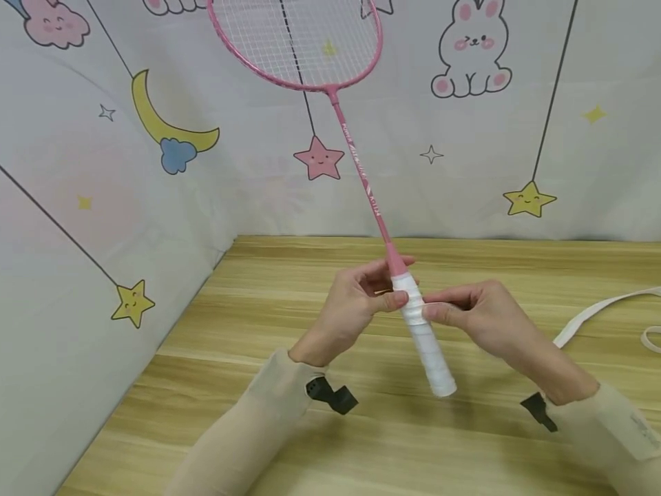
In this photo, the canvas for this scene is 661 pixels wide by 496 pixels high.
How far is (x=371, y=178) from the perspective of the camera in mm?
645

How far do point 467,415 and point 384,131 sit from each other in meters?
0.499

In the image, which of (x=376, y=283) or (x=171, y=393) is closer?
(x=376, y=283)

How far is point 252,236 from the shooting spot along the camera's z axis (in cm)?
83.4

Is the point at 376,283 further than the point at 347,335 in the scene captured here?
Yes

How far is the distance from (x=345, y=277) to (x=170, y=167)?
17.96 inches

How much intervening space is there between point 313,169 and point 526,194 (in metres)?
0.414

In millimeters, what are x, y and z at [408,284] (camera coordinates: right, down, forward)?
(90, 46, 384)

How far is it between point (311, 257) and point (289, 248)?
0.217 ft

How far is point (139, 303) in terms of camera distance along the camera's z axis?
581 millimetres

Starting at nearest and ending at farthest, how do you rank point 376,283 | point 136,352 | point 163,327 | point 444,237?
point 376,283
point 136,352
point 163,327
point 444,237

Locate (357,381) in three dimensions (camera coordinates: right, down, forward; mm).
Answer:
(41, 222, 504)

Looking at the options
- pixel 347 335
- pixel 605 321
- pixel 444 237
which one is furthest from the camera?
pixel 444 237

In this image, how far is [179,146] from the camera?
0.683 m

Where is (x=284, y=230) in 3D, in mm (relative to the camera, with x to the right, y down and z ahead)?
(-108, -46, 815)

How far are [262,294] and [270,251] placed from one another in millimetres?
145

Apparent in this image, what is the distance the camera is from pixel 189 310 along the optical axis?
0.682 metres

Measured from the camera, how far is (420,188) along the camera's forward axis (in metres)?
0.648

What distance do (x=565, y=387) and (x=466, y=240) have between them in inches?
16.88

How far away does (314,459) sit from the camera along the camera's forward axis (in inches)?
17.03

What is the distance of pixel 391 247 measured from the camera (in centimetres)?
38.6

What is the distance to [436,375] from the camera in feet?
1.230

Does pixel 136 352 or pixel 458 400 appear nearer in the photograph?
pixel 458 400
